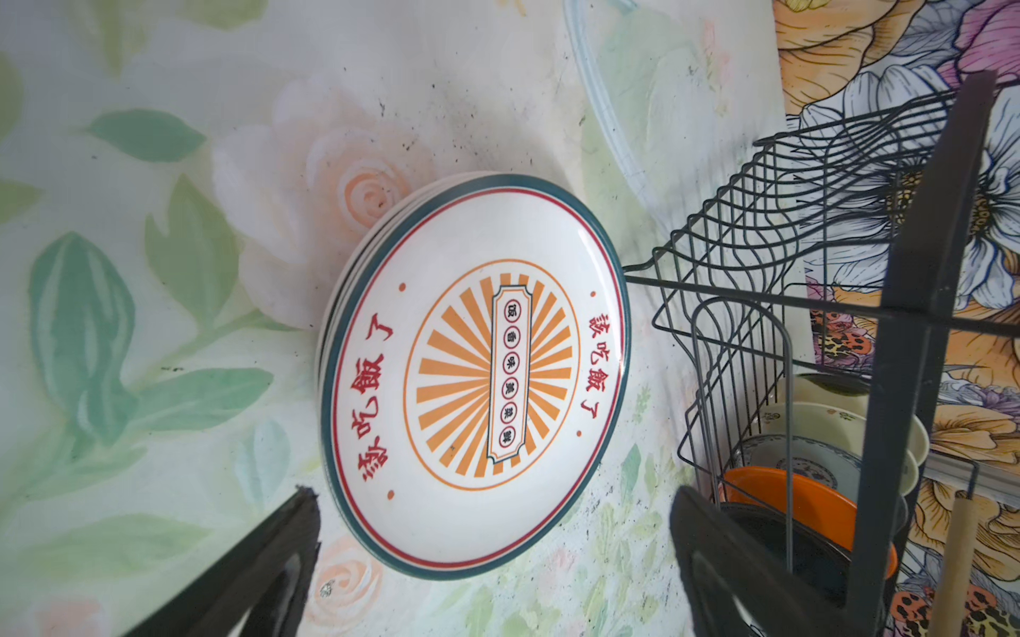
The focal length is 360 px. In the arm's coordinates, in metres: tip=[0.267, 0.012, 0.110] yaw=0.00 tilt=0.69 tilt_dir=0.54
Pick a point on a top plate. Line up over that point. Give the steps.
Top plate: at (474, 375)
Where the gripper would land: (396, 418)
Offset right in the picture ≈ 0.039 m
Offset up in the picture ≈ 0.009 m
Picture right, in the arm's axes = (cos(yaw), sin(yaw)) = (cos(0.00), sin(0.00)) = (1.000, 0.000)
Picture up, in the arm's axes = (-sin(yaw), cos(yaw)) = (0.000, 1.000)
Move = offset right × picture right + offset up × picture up = 0.039 × (1.000, 0.000) + 0.009 × (0.000, 1.000) = (0.039, 0.009) m
Goal = tip + move = (0.267, 0.012) + (0.039, 0.009) = (0.306, 0.021) m
Length of the move = √(0.039² + 0.009²) = 0.040 m
Lined up to begin with (within 0.02 m)? 0.040 ≥ 0.02, so no
